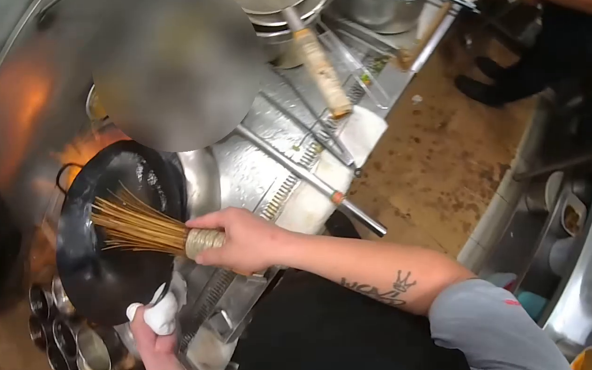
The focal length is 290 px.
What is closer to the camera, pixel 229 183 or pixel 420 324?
pixel 420 324

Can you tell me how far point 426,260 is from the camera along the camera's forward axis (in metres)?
0.314

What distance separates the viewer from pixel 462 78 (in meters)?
1.279

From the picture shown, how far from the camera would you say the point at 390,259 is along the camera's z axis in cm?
31.6

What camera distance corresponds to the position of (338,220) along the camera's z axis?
134.2 cm

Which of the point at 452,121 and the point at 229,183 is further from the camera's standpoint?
the point at 452,121

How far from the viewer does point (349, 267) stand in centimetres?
32.9

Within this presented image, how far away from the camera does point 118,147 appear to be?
25.03 inches

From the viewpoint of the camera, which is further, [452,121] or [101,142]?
[452,121]

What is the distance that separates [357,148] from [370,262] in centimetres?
38.3

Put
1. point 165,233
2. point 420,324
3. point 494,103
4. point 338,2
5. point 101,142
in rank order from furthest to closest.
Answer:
1. point 494,103
2. point 338,2
3. point 101,142
4. point 165,233
5. point 420,324

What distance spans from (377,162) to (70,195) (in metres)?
1.272

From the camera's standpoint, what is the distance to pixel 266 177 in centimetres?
77.4

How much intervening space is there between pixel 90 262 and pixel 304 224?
552mm

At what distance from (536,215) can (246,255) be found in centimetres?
121.9

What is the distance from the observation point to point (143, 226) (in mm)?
382

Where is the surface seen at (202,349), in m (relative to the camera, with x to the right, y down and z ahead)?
(-0.243, 0.417, 0.627)

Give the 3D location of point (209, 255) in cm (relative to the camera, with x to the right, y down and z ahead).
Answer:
(-11.2, 8.9, 35.3)

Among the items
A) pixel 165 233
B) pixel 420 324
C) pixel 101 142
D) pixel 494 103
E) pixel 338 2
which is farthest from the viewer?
pixel 494 103

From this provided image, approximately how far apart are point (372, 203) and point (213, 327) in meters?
0.942

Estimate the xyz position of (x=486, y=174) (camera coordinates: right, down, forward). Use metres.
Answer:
(0.983, -0.084, 1.261)

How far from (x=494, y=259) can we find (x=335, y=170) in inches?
38.87

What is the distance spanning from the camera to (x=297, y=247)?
1.099 feet
